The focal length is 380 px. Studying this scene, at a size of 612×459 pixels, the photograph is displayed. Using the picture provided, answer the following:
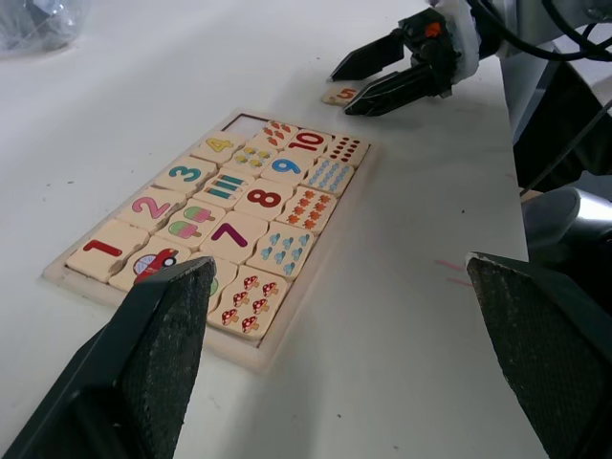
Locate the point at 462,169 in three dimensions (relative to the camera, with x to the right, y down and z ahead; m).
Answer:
(0.115, -0.044, 0.276)

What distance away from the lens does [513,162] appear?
0.285 meters

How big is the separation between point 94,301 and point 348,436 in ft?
0.432

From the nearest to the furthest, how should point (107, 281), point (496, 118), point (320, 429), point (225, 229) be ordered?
point (320, 429) < point (107, 281) < point (225, 229) < point (496, 118)

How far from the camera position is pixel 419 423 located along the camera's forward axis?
14.9 centimetres

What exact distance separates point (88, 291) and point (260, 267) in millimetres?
85

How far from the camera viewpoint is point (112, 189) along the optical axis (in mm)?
241

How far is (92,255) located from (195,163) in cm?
9.4

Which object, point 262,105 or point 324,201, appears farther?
point 262,105

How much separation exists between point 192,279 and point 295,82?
0.328m

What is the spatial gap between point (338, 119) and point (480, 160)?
119 mm

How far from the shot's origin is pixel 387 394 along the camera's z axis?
0.157 metres

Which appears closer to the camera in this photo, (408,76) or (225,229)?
(225,229)

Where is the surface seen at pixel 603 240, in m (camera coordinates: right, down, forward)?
(0.311, 0.011, 0.387)

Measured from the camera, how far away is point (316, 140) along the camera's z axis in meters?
0.289

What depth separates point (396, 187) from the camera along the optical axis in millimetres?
258

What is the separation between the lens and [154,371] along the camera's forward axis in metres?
0.064

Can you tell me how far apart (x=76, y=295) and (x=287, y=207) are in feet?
0.398

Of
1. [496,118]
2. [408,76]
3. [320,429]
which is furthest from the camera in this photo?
[496,118]

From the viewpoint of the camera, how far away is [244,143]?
283 mm

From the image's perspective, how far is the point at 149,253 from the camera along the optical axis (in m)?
0.199

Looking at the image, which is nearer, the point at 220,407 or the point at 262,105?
the point at 220,407

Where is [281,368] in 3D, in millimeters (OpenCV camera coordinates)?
(-11, 60, 162)
